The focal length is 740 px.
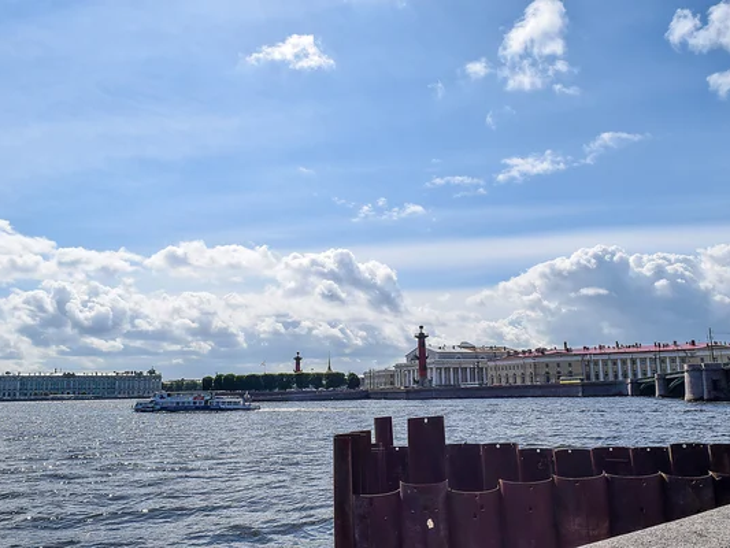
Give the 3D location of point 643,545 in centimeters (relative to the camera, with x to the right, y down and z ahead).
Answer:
(124, 121, 329)

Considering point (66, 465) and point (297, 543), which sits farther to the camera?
point (66, 465)

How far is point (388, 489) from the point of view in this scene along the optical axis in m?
9.49

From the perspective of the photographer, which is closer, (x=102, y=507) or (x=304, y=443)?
(x=102, y=507)

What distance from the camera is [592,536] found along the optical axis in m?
7.09

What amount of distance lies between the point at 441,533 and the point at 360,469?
6.76 feet

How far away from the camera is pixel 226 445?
36.9 metres

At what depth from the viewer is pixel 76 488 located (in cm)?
2266

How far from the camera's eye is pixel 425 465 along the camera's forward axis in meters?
8.64

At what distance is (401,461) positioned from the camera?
9.69 meters

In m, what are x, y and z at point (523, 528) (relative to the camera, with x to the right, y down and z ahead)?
(1.51, 2.41, 7.02)

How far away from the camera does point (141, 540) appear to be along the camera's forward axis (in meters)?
14.5

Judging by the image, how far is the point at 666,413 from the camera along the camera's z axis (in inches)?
2141

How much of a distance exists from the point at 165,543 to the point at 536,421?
3728 centimetres

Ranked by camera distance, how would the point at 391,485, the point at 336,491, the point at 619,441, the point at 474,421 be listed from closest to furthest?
1. the point at 336,491
2. the point at 391,485
3. the point at 619,441
4. the point at 474,421

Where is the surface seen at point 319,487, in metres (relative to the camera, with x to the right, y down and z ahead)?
(-1.22, 5.76, 20.13)

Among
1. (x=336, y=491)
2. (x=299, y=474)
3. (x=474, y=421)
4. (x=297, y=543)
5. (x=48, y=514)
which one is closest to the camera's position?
(x=336, y=491)

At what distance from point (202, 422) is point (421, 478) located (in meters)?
61.9

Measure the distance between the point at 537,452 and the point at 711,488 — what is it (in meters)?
2.19

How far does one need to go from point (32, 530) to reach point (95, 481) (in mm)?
8171

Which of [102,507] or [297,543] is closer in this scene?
[297,543]

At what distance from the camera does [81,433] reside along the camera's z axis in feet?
172

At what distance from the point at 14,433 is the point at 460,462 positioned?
168 feet
